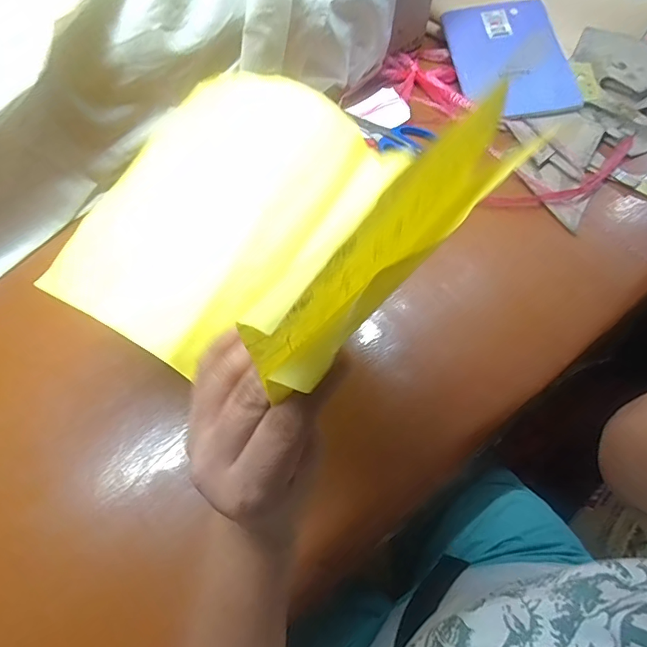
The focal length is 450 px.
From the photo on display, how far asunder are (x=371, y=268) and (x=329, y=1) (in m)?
0.387

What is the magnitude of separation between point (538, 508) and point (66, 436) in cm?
51.5

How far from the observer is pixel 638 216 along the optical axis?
53.8 cm

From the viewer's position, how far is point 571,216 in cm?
52.8

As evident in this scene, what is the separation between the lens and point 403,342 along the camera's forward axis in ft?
1.514

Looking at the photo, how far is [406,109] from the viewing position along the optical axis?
0.581 metres

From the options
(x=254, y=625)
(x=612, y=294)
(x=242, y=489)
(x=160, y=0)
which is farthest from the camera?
(x=612, y=294)

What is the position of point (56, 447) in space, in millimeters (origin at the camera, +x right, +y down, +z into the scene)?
(-247, 115, 412)

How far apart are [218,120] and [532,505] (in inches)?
20.68

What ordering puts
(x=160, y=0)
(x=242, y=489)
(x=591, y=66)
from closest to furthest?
1. (x=242, y=489)
2. (x=160, y=0)
3. (x=591, y=66)

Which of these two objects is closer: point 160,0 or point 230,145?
point 230,145

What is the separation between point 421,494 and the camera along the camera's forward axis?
1.490 feet

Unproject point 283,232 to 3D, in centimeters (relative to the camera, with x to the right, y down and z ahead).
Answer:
(-2.6, -6.0, 29.4)

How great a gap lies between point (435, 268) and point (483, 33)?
367mm

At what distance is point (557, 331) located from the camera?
46.9cm

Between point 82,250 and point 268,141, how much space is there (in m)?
0.152

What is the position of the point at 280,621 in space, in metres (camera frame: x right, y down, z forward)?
(-0.026, 0.184, 0.275)

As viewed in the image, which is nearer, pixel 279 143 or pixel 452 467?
pixel 279 143

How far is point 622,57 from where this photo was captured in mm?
594

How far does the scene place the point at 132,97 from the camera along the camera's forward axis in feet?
1.467

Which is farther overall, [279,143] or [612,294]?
[612,294]

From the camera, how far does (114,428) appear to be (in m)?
0.425

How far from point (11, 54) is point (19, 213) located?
0.564ft
